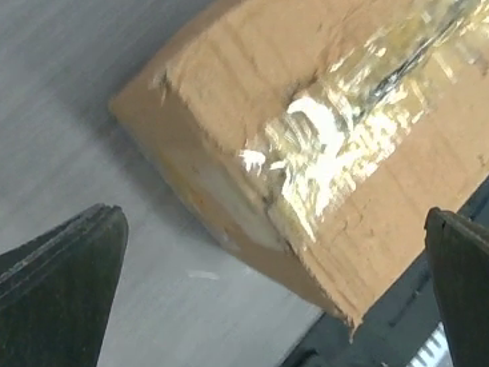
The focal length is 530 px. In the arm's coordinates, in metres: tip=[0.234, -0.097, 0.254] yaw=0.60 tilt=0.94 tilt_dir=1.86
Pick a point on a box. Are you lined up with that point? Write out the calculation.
Box: at (344, 96)
Where the gripper would land, going straight down: (144, 177)
Error right in the image ~ 0.064 m
Error up in the image ~ 0.044 m
Image right, in the arm's axes = (cos(yaw), sin(yaw)) = (cos(0.60), sin(0.60)) = (0.825, 0.565)
Image up, in the arm's axes = (-sin(yaw), cos(yaw)) = (-0.565, 0.825)
Move = error right * image right + error up * image up = 0.064 * (0.825, 0.565) + 0.044 * (-0.565, 0.825) = (0.028, 0.072) m
New position = tip + move = (0.234, -0.097) + (0.028, 0.072) = (0.262, -0.025) m
Length of the move = sqrt(0.028**2 + 0.072**2) = 0.077 m
Lined up (within 0.02 m)? 0.077 >= 0.02, so no
